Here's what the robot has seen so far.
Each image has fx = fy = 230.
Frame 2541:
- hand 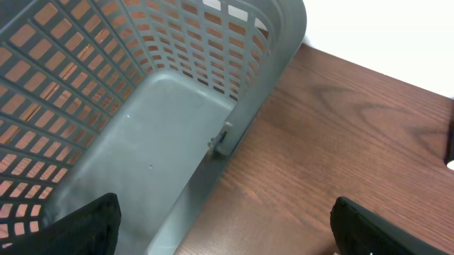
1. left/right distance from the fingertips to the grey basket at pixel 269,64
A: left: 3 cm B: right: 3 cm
B
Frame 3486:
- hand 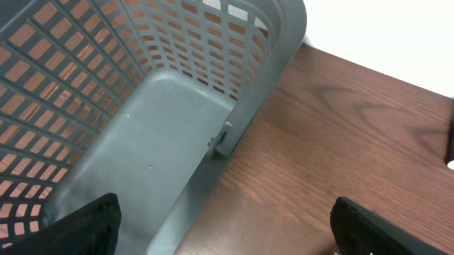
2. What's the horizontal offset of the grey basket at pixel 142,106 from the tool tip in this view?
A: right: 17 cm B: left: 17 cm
B
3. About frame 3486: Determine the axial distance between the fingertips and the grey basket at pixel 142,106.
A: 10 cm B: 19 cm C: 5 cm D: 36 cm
D
